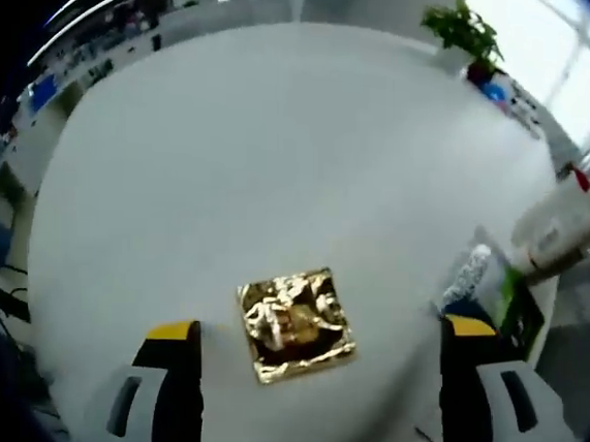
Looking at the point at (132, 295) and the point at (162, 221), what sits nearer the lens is the point at (132, 295).
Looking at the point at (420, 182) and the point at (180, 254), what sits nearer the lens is the point at (180, 254).
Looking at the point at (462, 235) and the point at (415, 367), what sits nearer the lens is the point at (415, 367).
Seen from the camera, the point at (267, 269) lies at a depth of 14.0 centimetres.
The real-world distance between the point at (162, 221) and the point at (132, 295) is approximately 6.4 centimetres.
